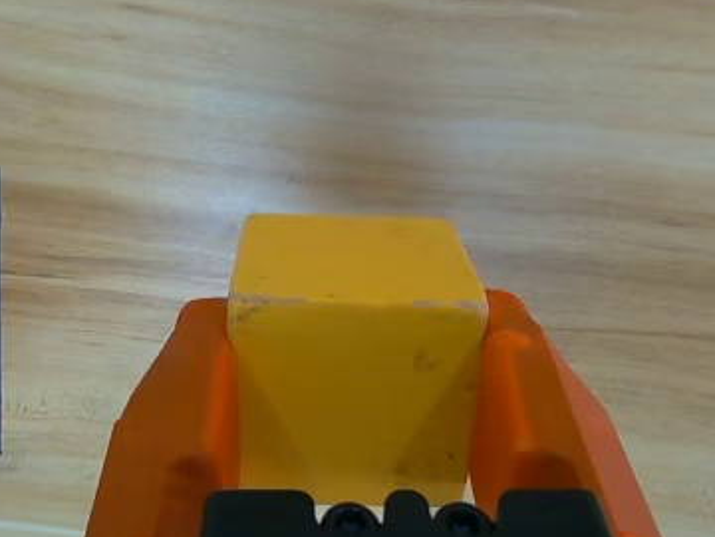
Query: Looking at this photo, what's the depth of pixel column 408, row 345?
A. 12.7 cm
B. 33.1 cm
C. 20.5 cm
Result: A. 12.7 cm
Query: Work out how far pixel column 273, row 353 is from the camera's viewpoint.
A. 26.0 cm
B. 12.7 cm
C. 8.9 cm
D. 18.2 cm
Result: B. 12.7 cm
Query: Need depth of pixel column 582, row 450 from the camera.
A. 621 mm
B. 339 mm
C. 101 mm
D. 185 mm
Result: C. 101 mm
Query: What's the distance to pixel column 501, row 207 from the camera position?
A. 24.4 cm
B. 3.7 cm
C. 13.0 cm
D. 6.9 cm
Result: A. 24.4 cm
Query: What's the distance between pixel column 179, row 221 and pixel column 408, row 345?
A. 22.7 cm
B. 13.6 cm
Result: B. 13.6 cm
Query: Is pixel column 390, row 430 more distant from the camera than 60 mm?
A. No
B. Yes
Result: B. Yes
